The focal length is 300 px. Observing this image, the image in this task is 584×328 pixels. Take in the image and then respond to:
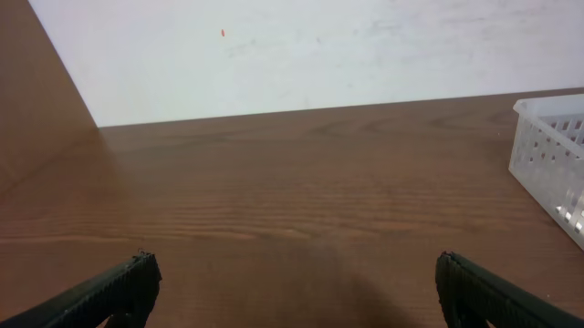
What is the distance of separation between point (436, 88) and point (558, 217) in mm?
336

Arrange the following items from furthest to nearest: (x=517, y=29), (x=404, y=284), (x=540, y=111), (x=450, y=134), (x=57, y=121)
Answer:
(x=57, y=121) > (x=517, y=29) > (x=450, y=134) > (x=540, y=111) > (x=404, y=284)

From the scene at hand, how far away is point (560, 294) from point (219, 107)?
589mm

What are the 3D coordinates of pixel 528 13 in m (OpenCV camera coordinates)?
(0.386, -0.249, 0.481)

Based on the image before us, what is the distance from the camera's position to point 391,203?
0.351m

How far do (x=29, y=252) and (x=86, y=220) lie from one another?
0.066m

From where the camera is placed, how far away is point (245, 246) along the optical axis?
325mm

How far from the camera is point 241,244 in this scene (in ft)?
1.077

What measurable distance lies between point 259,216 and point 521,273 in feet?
0.872

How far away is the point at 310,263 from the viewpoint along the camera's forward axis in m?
0.295

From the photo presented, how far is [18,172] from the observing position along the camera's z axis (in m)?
0.517

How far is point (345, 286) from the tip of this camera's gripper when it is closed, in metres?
0.195

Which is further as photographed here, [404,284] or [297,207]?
[297,207]

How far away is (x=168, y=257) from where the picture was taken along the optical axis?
0.325m

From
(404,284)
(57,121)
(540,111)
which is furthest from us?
(57,121)

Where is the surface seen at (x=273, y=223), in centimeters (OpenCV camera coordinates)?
(-2.4, 7.0, 35.0)

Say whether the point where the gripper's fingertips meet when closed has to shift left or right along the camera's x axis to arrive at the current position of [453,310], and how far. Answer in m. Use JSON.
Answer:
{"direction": "right", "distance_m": 0.047}

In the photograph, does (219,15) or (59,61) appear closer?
(219,15)

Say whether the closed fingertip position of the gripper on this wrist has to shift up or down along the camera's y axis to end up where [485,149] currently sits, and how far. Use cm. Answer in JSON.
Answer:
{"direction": "up", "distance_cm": 5.5}

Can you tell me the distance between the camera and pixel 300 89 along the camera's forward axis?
590 millimetres

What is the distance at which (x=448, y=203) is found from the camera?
0.339 meters

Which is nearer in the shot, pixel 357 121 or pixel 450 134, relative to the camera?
pixel 450 134

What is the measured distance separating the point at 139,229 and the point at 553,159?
18.20 inches

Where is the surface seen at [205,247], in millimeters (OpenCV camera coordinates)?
(-99, 93, 331)

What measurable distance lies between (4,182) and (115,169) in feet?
0.591

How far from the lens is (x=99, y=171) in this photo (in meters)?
0.512

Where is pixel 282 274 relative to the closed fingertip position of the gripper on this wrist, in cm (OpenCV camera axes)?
(-1.0, 7.3, 19.2)
